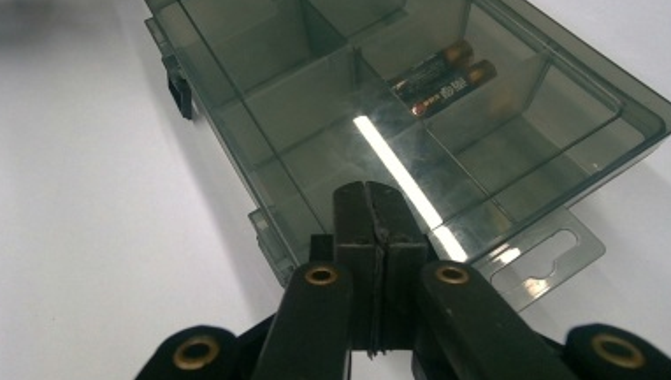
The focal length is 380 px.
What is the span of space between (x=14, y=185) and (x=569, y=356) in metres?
0.255

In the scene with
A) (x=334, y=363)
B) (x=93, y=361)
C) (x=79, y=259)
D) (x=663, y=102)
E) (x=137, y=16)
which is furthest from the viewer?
(x=137, y=16)

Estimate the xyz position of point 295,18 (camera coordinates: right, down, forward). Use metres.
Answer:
(-0.020, -0.086, 0.191)

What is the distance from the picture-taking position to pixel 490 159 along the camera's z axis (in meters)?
0.176

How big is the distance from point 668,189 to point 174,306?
21.8 cm

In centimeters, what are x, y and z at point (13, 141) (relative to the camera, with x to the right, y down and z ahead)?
(-18.6, -2.8, 21.6)

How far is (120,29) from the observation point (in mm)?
250

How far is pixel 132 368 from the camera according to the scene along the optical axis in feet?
0.504

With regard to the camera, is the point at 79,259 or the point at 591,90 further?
the point at 79,259

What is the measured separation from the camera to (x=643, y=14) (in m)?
0.207

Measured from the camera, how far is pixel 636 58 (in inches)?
7.67

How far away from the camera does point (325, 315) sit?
6.0cm

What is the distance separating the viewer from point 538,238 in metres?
0.122

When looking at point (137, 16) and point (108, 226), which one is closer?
point (108, 226)

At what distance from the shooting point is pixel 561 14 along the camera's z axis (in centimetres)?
21.3

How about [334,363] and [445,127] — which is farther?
[445,127]

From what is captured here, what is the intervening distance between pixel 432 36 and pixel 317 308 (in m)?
0.155

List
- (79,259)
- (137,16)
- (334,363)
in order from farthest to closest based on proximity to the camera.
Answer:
(137,16) → (79,259) → (334,363)

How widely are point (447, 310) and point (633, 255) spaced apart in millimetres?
138

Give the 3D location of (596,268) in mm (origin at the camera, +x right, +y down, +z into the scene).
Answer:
(105, 31, 153)

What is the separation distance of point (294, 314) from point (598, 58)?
14.9cm

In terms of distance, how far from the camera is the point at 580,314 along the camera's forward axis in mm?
147

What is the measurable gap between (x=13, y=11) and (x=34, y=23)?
2.7 centimetres
